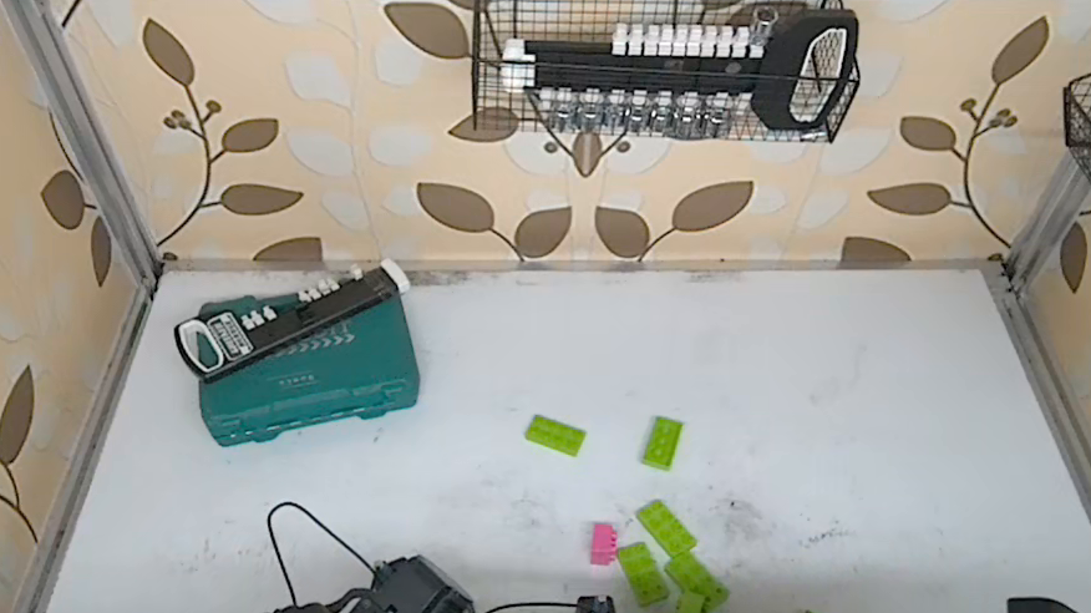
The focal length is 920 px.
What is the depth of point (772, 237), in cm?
122.9
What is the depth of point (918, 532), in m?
0.975
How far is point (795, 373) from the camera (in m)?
1.121
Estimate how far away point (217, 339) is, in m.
1.063
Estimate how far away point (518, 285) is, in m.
1.221
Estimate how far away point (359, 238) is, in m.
1.233
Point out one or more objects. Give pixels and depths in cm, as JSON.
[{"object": "green lego brick", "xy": [567, 439], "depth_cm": 105.6}, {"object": "green lego brick", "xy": [661, 447], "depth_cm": 104.7}, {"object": "green lego brick", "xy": [659, 520], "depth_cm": 99.3}, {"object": "green tool case", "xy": [334, 348], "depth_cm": 107.9}, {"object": "black bit holder on case", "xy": [206, 340], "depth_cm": 107.1}]
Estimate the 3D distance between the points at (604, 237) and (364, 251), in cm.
32.6
